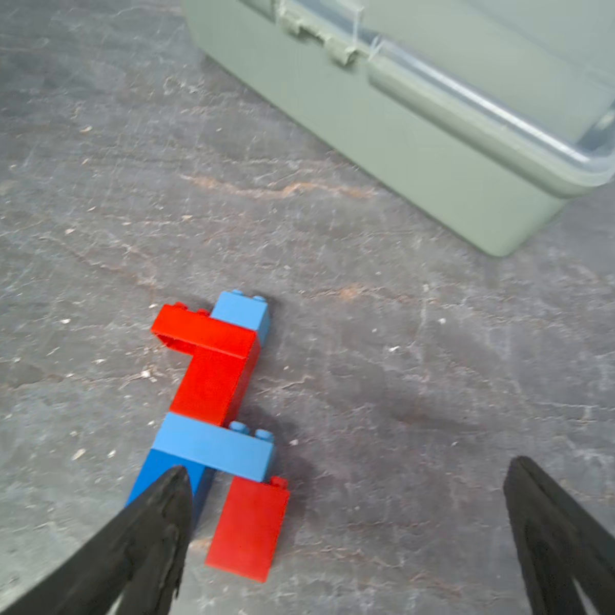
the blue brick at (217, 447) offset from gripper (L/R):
left 7.3 centimeters
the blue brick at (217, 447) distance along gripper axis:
7.5 centimeters
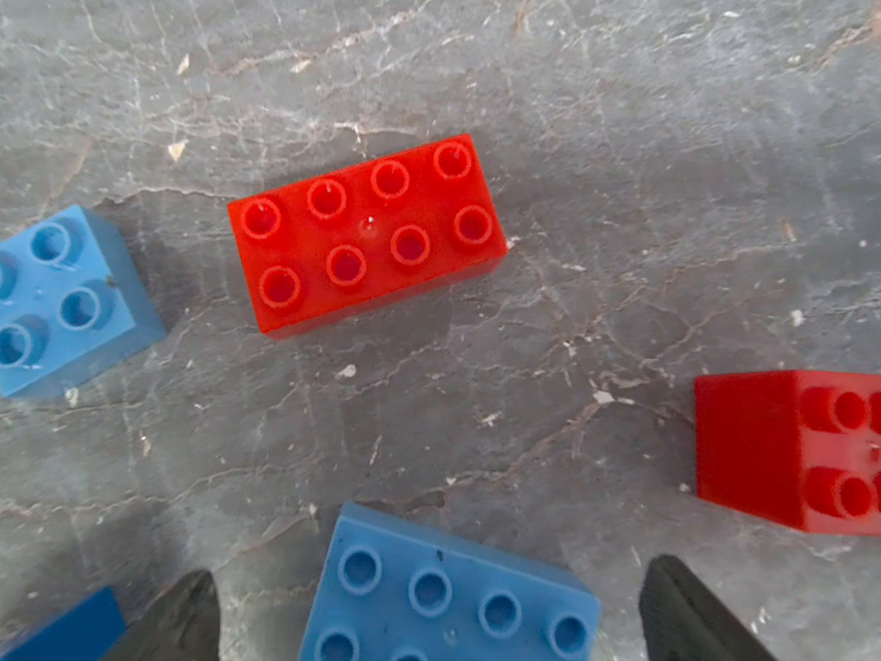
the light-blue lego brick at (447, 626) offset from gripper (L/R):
right 0.4 centimeters
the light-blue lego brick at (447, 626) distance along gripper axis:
1.4 centimeters
